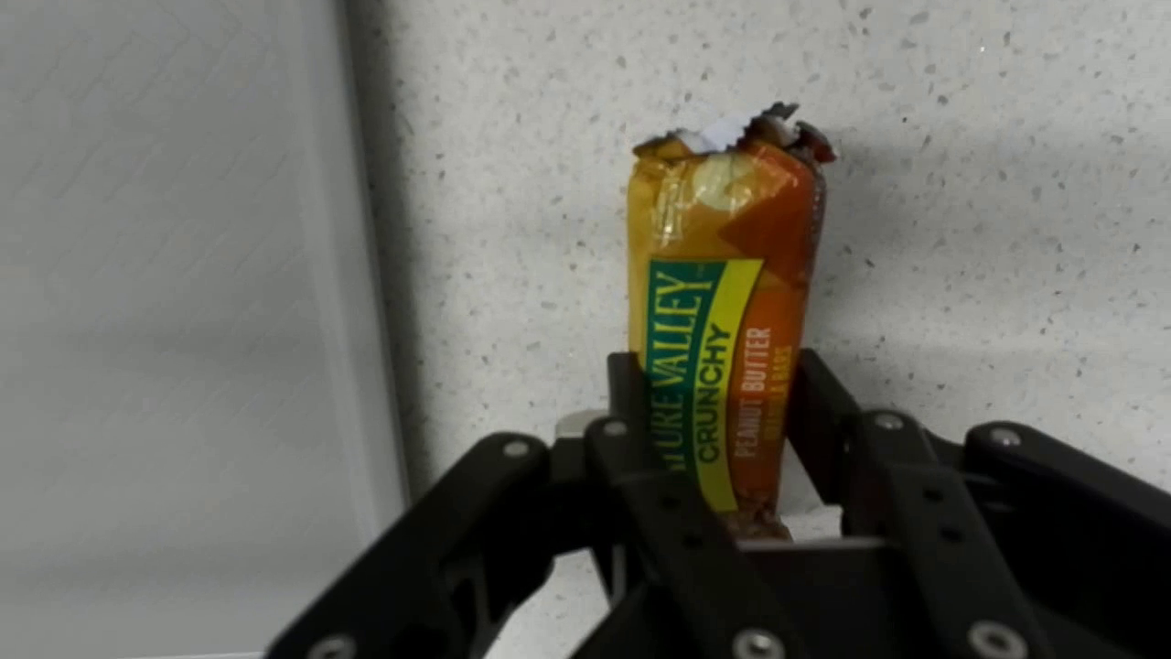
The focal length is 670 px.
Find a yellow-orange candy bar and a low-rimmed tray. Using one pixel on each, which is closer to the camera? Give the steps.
Yellow-orange candy bar: at (718, 312), depth ≈ 14.2 cm
Low-rimmed tray: at (166, 330), depth ≈ 18.5 cm
Compare the depths: 14.2 < 18.5
Closer: yellow-orange candy bar
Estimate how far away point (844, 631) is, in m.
0.080
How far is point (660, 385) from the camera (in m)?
0.150
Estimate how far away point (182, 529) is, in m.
0.214
